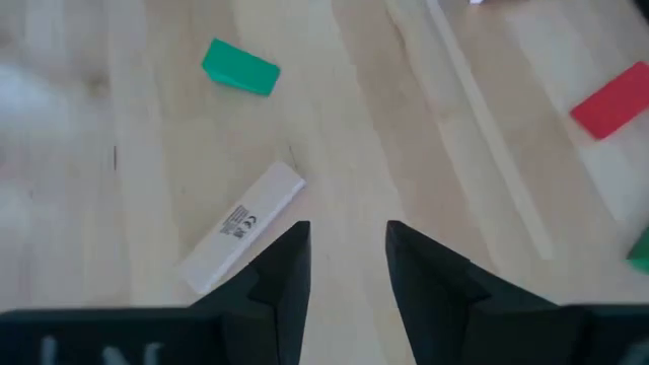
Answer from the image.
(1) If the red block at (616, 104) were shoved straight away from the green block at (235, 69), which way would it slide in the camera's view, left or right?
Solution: right
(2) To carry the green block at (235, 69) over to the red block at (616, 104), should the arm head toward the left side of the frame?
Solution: no
